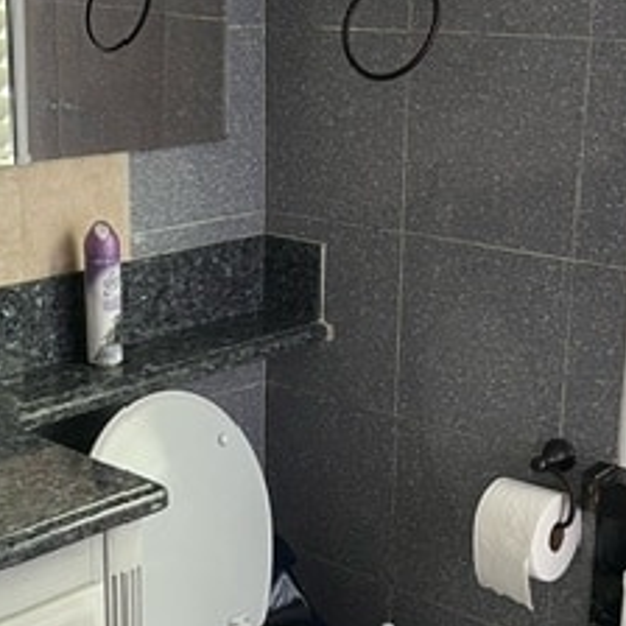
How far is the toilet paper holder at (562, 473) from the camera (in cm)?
214.3
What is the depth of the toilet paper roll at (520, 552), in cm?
211.7
